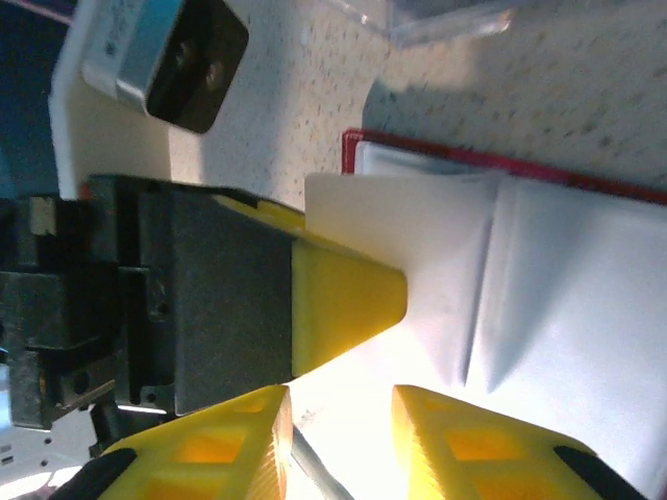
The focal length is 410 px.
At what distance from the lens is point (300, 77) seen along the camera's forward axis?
8.43 inches

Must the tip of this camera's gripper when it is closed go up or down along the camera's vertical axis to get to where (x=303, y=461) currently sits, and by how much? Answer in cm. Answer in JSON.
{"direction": "down", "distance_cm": 13.8}

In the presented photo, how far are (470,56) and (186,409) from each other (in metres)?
0.137

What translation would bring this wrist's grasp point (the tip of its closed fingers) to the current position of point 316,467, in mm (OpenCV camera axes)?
(-16, 132, 224)

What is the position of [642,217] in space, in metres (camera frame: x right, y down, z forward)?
(0.078, -0.009, 0.102)

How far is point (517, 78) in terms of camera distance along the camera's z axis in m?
0.121

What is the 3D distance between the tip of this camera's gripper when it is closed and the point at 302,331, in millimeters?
20

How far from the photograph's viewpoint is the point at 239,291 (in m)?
0.103

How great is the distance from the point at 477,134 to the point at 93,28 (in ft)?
0.403

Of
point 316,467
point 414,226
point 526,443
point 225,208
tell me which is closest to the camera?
point 526,443

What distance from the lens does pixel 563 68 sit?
4.32 inches

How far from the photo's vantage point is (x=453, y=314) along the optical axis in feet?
0.513

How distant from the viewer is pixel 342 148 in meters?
0.198

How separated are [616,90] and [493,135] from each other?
0.118 ft

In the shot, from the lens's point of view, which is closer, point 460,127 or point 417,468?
point 417,468

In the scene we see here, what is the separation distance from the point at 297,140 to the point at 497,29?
13.0cm

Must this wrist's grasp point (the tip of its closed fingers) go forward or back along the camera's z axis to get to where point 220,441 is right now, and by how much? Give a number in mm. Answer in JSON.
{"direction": "back", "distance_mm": 22}

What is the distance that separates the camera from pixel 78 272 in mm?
102

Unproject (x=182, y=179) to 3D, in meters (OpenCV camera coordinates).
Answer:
(-0.167, -0.082, 0.447)

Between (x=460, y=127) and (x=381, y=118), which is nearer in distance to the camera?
(x=460, y=127)

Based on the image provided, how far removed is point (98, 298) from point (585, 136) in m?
0.138

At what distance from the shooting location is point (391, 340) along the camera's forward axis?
0.621ft

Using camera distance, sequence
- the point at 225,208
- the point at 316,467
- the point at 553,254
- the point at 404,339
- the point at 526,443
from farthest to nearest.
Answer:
1. the point at 316,467
2. the point at 404,339
3. the point at 553,254
4. the point at 225,208
5. the point at 526,443

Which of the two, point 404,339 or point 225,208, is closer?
point 225,208

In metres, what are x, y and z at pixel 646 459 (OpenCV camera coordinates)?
(0.088, 0.058, 0.114)

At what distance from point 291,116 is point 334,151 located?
4.5 centimetres

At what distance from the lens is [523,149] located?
12.4 cm
